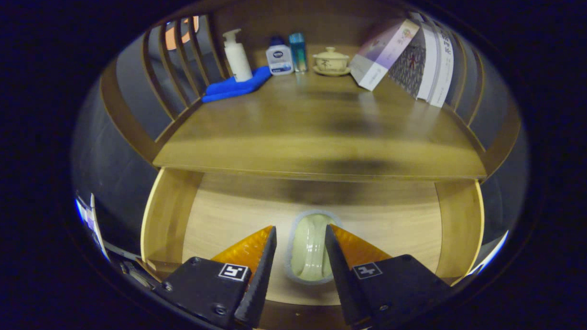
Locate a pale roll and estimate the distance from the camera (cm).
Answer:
[309,246], 16.8 cm

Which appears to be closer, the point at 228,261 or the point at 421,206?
the point at 228,261

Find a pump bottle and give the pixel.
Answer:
(238,55)

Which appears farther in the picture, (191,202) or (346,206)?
(191,202)

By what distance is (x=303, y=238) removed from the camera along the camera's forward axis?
7.08 inches

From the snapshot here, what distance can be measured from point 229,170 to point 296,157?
0.223ft

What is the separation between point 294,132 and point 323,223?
0.139 metres

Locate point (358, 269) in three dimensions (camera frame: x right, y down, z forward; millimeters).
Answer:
(34, 65, 58)

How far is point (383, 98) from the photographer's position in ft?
0.659

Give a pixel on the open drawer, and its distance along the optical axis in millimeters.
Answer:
(219, 221), 222 millimeters

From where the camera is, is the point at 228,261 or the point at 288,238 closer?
the point at 228,261

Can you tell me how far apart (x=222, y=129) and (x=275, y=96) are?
0.367ft

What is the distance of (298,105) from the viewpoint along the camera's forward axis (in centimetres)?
20.5

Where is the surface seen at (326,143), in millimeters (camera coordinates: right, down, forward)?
(32, -25, 149)

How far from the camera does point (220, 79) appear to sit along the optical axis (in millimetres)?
331

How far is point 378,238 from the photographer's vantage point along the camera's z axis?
0.172 m

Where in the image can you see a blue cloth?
[236, 88]

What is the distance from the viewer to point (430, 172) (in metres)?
0.108

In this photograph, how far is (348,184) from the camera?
235 mm

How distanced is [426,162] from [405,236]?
142 mm

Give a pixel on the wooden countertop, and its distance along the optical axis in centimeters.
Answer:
(324, 131), 16.1 centimeters

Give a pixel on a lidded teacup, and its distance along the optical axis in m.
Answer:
(331, 60), 0.238 m

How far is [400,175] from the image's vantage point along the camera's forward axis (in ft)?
0.372
